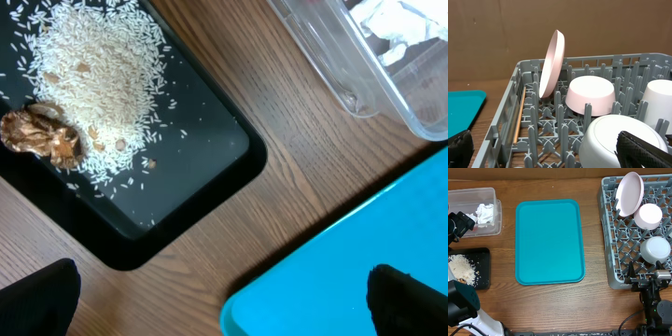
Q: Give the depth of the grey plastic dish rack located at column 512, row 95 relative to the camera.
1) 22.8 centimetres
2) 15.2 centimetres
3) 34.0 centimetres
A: 3) 34.0 centimetres
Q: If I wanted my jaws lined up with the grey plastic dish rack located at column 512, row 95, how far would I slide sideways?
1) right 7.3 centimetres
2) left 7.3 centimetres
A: 2) left 7.3 centimetres
